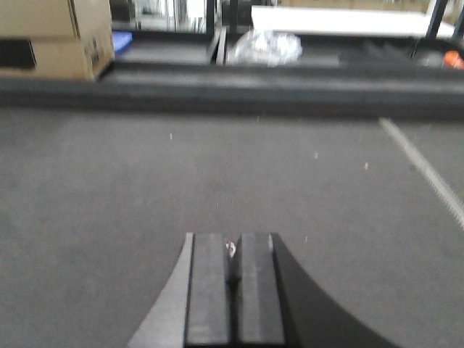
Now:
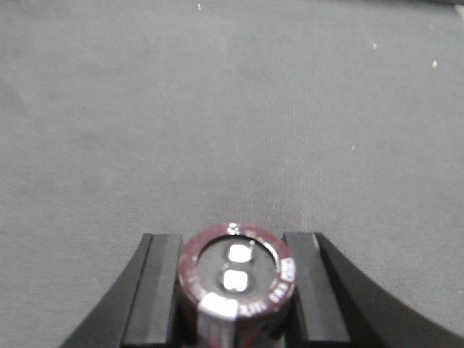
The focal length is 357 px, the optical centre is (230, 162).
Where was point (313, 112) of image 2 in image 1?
[270, 213]
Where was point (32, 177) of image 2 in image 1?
[23, 292]
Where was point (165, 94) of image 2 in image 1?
[143, 209]
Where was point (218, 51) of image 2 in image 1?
[187, 170]
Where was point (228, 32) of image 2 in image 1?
[195, 154]
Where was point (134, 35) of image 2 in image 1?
[116, 164]
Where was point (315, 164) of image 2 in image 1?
hidden
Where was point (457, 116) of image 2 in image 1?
[390, 206]
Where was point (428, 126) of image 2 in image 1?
[366, 217]
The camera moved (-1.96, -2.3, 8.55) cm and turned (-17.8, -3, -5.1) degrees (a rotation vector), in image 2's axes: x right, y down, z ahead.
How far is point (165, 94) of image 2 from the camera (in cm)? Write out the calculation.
Same point in image 1: (143, 209)
Lens distortion: small
With the camera's turn undone = (143, 209) rotated by (17.8, 3, 5.1) degrees = (163, 90)
Disparity in y = 90 − 94 = -4 px, too small to triangulate
Estimated depth ≈ 51.0 cm
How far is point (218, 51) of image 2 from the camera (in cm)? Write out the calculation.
Same point in image 1: (187, 170)
Lens distortion: small
With the camera's turn undone = (187, 170) rotated by (17.8, 3, 5.1) degrees = (209, 53)
Disparity in x = 209 − 218 = -9 px, too small to triangulate
Estimated depth ≈ 59.2 cm
